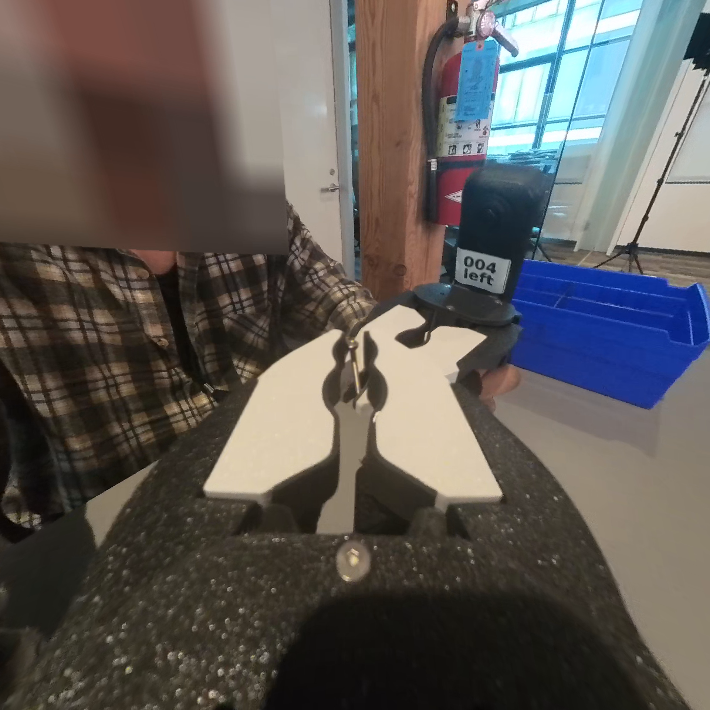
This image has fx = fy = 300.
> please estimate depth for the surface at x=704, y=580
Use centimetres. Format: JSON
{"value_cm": 21.1}
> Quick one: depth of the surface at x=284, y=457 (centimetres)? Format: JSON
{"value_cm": 7.1}
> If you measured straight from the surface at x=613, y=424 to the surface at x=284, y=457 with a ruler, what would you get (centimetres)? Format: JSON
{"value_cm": 41.3}
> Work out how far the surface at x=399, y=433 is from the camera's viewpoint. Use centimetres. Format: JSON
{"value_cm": 7.8}
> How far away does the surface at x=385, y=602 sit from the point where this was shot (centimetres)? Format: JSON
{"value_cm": 4.5}
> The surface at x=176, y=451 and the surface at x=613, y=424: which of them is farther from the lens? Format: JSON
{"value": "surface at x=613, y=424"}
